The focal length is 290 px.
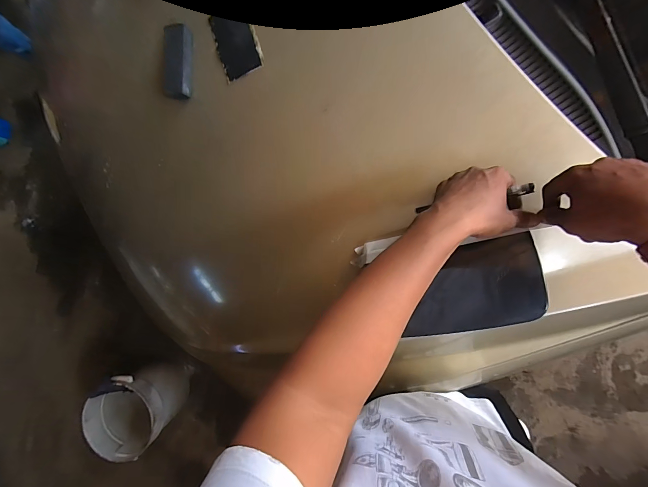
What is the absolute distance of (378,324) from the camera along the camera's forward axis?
270 mm

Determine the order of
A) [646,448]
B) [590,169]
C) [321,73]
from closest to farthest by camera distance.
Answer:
1. [590,169]
2. [321,73]
3. [646,448]

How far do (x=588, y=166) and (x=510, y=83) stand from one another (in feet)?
0.522

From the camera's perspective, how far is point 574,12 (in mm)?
396

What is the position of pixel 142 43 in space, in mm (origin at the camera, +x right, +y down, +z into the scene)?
(-334, -365, 539)

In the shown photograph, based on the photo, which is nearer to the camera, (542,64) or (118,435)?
(542,64)

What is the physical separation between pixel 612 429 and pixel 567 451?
0.709 ft

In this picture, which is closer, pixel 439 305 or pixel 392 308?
pixel 392 308

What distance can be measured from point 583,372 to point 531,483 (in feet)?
4.476

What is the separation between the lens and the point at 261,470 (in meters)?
0.198

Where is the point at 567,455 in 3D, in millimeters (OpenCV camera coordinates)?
(987, 858, 1189)

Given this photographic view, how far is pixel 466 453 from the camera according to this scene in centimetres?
29.7

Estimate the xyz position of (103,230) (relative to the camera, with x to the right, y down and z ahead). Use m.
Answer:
(-0.570, -0.032, 0.758)

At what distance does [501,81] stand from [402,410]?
458 millimetres

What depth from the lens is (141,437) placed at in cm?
118.2

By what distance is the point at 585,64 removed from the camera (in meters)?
0.407

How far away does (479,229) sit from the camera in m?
0.317

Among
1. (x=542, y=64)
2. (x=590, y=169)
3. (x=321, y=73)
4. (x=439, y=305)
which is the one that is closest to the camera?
(x=590, y=169)

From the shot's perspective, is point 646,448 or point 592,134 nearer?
point 592,134

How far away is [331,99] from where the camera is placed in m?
0.473

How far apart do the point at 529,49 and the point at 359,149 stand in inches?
10.15

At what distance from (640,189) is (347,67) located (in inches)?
15.55

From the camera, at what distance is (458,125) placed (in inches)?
16.71
